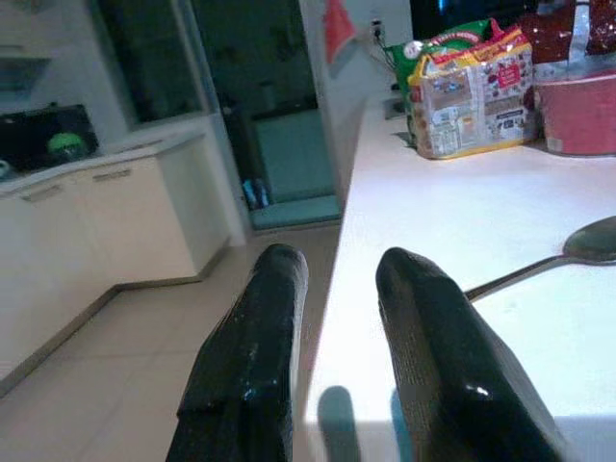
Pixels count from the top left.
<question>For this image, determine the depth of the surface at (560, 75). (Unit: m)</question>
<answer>0.487 m</answer>
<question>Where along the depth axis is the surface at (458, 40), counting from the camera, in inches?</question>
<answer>22.5 in</answer>
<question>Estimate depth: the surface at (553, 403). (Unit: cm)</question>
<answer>15.5 cm</answer>
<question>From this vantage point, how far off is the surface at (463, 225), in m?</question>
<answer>0.329 m</answer>
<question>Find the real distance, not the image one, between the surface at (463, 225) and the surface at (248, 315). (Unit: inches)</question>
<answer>11.6 in</answer>
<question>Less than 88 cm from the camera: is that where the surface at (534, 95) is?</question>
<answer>yes</answer>
